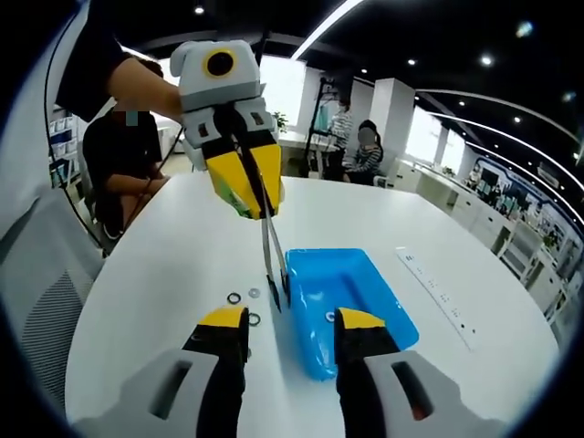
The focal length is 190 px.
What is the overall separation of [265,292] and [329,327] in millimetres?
97

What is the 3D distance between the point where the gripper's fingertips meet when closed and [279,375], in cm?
9.7

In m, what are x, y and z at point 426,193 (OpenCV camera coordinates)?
(2.086, -0.451, 2.465)

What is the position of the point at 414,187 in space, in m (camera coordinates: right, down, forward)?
(1.851, -0.536, 2.480)

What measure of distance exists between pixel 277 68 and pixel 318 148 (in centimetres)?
277.4

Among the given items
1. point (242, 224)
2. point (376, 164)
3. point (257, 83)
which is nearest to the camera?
point (257, 83)

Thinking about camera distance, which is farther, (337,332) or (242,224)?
(242,224)

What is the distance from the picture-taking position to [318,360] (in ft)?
0.442

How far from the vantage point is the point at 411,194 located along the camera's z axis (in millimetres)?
869

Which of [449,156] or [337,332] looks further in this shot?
[449,156]

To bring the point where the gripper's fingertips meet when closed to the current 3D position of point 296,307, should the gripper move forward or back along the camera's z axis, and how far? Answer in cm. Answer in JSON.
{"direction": "forward", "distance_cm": 8.1}

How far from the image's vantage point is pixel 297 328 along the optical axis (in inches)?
7.88

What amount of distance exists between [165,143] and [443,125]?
7.260 meters

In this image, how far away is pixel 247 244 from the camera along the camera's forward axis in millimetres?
332

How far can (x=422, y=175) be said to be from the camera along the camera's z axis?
231.2 centimetres

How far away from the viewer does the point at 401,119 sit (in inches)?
124.65

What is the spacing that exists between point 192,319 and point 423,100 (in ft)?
17.966

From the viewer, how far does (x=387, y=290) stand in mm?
212

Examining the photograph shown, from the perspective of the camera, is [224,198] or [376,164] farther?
[376,164]

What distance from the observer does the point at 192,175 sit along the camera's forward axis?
1.958 feet

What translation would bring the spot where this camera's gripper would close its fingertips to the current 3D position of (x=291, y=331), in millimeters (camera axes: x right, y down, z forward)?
(-6, 66, 75)

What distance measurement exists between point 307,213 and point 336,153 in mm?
2055

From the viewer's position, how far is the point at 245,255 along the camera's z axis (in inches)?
12.05

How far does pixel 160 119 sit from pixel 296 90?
3.160 meters

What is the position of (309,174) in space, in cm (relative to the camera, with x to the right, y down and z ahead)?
(21.5, -61.5, 241.4)

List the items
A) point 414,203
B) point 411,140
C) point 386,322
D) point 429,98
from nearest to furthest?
point 386,322, point 414,203, point 429,98, point 411,140

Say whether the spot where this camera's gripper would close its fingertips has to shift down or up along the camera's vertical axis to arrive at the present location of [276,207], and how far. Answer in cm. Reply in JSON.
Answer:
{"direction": "up", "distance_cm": 7.0}
